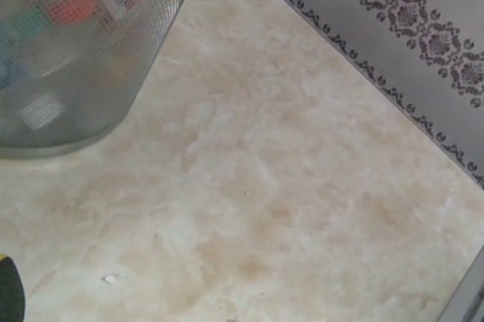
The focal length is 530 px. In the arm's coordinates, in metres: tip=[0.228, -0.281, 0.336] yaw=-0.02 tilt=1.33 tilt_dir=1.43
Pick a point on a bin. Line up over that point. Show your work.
Bin: pixel (19, 33)
Where the gripper would land: below the picture
Offset right in the picture ≈ -0.104 m
Offset up in the picture ≈ 0.221 m
Picture right, in the arm's axes = (cos(yaw), sin(yaw)) = (cos(-0.02), sin(-0.02)) = (1.000, -0.020)
Picture up, in the arm's axes = (-sin(yaw), cos(yaw)) = (0.020, 1.000)
Move = offset right × picture right + offset up × picture up = -0.104 × (1.000, -0.020) + 0.221 × (0.020, 1.000) = (-0.100, 0.223) m
Goal = tip + move = (0.228, -0.281) + (-0.100, 0.223) = (0.128, -0.058) m
Length of the move = √((-0.100)² + 0.223²) = 0.244 m
Lined up already (within 0.02 m)? 0.244 ≥ 0.02, so no
